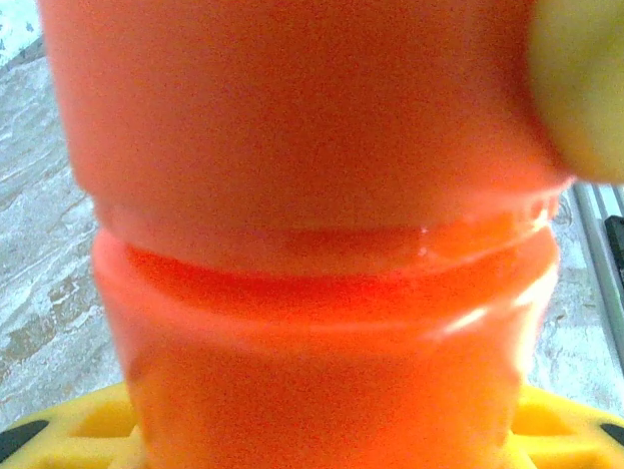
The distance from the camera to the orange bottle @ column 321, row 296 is 0.048 m.
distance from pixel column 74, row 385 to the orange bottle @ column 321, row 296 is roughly 0.312 m
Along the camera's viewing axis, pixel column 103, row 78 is 0.043 m out.
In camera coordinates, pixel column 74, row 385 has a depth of 0.285 m.
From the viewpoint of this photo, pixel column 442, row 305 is 0.048 m away.
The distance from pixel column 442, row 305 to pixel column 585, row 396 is 0.392 m.
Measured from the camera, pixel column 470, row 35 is 0.038 m away.
